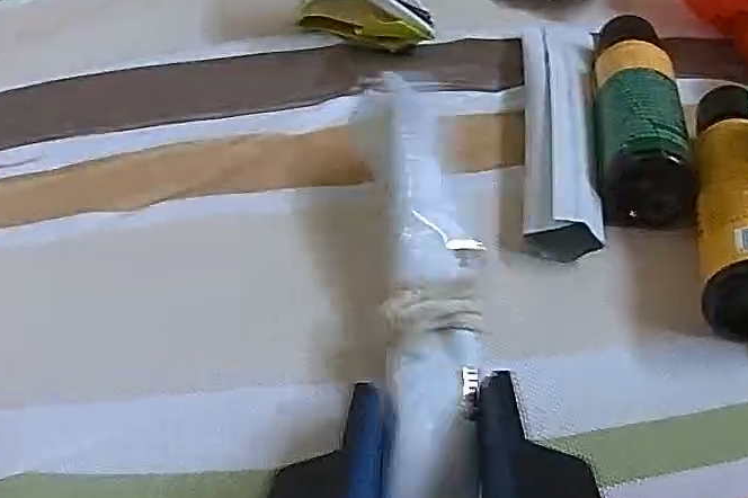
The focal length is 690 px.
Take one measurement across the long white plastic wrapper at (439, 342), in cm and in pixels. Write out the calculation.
Physical span ≈ 1.6 cm
Edges: (390, 343), (481, 342)
Apparent span = √((481 − 390)² + (343 − 342)²) = 91 px
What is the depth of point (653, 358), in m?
0.14
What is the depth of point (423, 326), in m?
0.13
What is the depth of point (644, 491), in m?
0.12
